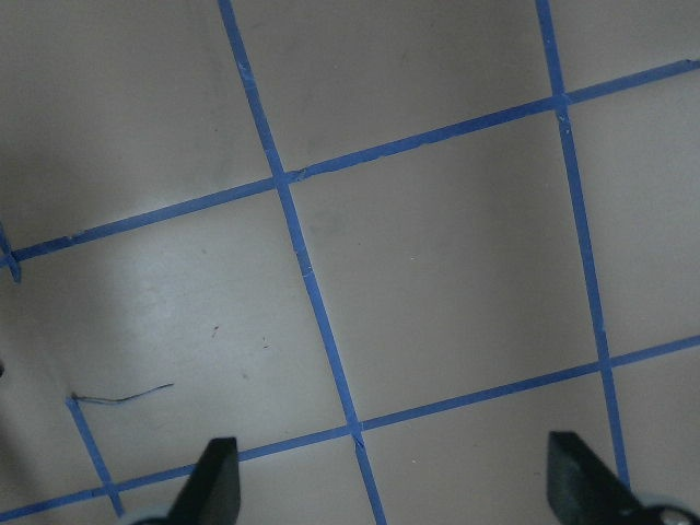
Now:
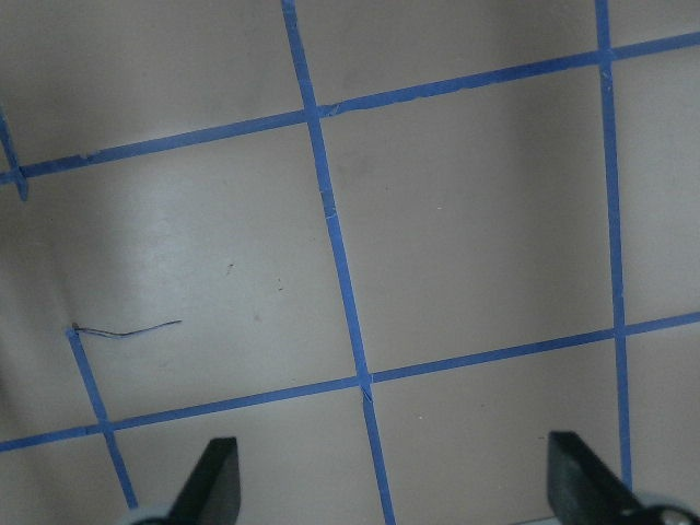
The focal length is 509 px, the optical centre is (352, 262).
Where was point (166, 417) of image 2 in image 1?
[167, 476]
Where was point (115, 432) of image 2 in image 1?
[119, 493]
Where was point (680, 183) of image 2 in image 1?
[650, 215]
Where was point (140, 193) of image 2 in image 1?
[125, 266]
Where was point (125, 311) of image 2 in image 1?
[119, 378]
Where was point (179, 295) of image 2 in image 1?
[170, 360]
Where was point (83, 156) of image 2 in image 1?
[69, 237]
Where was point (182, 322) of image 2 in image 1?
[174, 384]
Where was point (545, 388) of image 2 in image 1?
[535, 425]
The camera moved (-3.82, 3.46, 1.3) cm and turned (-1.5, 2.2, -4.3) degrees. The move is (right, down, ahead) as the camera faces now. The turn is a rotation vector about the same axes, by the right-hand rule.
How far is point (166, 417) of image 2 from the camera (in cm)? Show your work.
In image 1: (167, 476)
Lens distortion: small
With the camera's turn undone = (167, 476) rotated by (1.5, -2.2, 4.3) degrees = (131, 448)
Disparity in x = 131 - 166 = -35 px
Pixels from centre = 131 - 352 = -221 px
Depth = (focal length × move right - pixels from centre × move ahead) / disparity = (509 × (-3.82) - (-221) × 1.3) / (-35) = (-1944.38 - (-287.3)) / (-35) = -1657.08 / (-35) = 47.3 cm
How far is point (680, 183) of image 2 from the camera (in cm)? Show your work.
In image 1: (650, 215)
Lens distortion: small
With the camera's turn undone = (650, 215) rotated by (1.5, -2.2, 4.3) degrees = (628, 224)
Disparity in x = 628 - 680 = -52 px
Pixels from centre = 628 - 352 = 276 px
Depth = (focal length × move right - pixels from centre × move ahead) / disparity = (509 × (-3.82) - 276 × 1.3) / (-52) = (-1944.38 - 358.8) / (-52) = -2303.18 / (-52) = 44.3 cm
